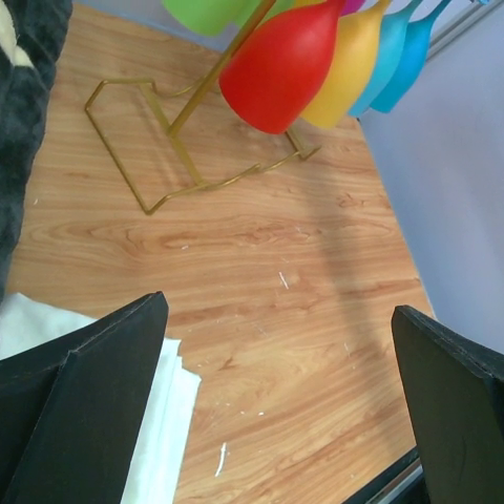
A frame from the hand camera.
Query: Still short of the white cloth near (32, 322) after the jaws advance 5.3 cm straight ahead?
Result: Yes
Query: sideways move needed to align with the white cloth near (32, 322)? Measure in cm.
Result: Left: 21.5 cm
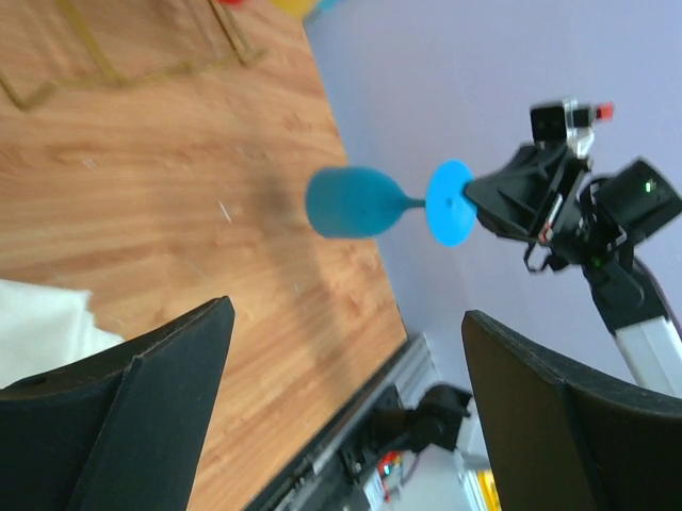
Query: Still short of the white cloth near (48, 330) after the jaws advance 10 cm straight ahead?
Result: No
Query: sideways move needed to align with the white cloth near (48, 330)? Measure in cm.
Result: Left: 20.4 cm
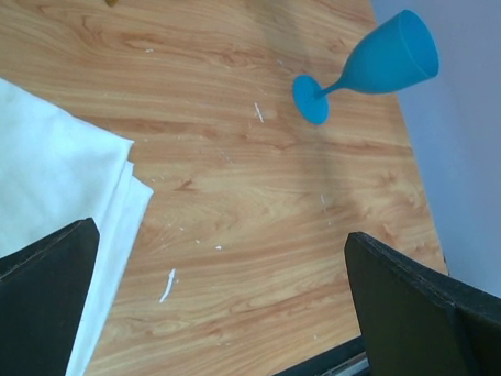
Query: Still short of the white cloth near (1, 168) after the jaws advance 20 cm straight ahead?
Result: No
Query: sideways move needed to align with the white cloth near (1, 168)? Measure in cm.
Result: Left: 16.6 cm
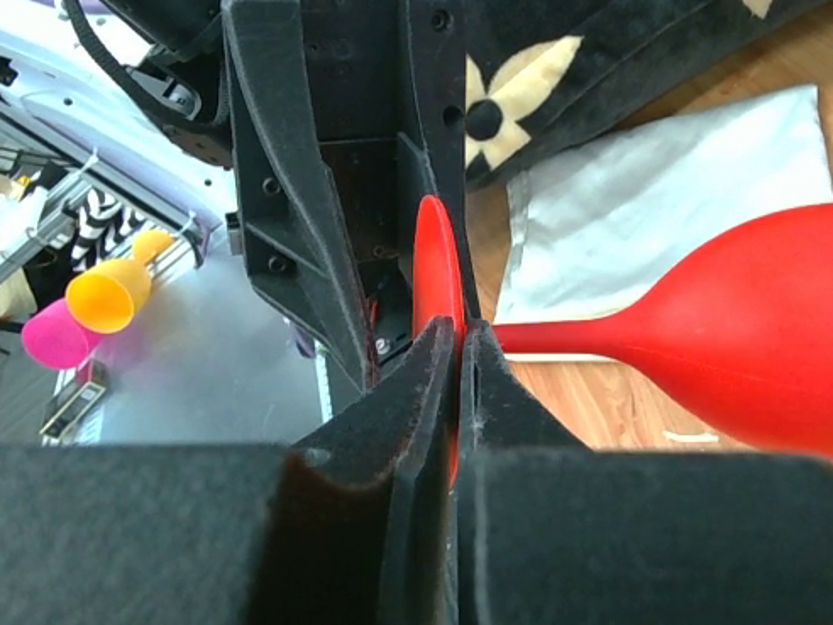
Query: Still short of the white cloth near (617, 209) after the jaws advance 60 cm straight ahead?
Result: No
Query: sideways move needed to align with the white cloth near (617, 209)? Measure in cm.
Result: Right: 10.4 cm
